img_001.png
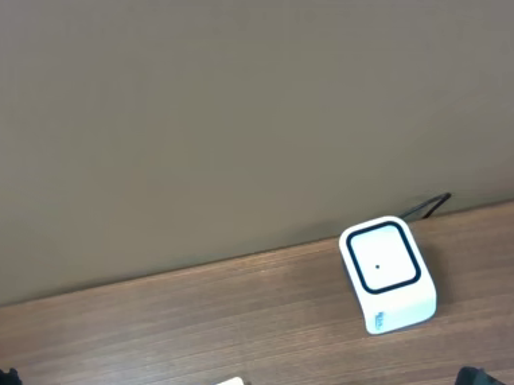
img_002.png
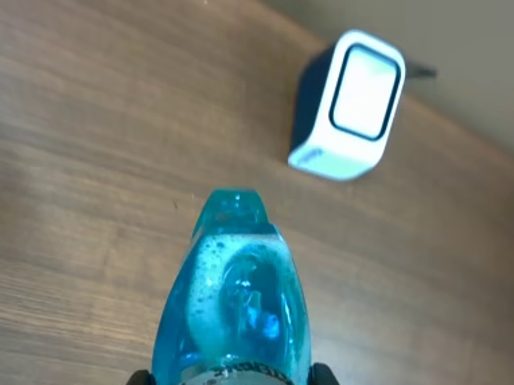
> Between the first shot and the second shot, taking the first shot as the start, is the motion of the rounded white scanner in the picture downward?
No.
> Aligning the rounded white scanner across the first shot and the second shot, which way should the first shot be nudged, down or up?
Up.
